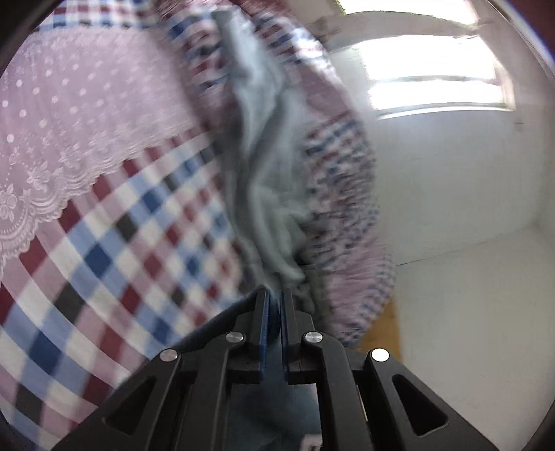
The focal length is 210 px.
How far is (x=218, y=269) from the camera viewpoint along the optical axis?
350 millimetres

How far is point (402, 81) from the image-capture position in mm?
804

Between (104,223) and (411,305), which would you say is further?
(411,305)

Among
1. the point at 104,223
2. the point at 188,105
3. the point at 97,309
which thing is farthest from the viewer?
the point at 188,105

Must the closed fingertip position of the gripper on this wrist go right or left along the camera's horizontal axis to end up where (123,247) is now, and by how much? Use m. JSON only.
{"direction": "left", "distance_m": 0.156}

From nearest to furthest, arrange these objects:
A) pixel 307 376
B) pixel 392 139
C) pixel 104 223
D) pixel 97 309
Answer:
pixel 307 376
pixel 97 309
pixel 104 223
pixel 392 139

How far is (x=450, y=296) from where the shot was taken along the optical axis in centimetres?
112.7

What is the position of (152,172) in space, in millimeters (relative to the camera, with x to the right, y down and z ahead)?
(-163, -91, 245)

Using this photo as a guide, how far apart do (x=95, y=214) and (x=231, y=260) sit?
0.25m

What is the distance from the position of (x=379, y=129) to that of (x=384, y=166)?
231 millimetres

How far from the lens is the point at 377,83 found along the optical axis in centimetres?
85.7

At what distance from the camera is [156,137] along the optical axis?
0.838 feet

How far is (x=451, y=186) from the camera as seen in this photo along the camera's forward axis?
1059 mm

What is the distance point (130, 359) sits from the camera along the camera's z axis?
151 millimetres

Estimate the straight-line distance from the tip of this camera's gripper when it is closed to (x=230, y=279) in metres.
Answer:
0.26

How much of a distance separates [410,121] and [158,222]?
4.262 feet

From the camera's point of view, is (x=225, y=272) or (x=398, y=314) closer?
(x=225, y=272)

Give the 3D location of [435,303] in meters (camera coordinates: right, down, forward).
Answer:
(1.178, 0.452, 1.169)

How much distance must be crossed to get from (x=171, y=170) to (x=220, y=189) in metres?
0.11

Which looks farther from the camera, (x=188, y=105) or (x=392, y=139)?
(x=392, y=139)

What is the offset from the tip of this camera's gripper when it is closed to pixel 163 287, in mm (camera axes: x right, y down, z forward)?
(-131, 21, 99)

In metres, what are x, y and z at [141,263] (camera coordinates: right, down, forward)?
(-0.146, 0.025, 0.204)

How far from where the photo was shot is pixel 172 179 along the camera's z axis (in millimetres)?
282

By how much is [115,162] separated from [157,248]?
0.388ft

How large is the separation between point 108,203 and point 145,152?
102mm

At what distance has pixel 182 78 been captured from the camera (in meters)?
0.29

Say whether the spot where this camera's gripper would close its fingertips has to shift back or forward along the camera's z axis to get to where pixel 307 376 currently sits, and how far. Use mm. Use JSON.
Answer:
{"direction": "back", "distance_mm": 70}
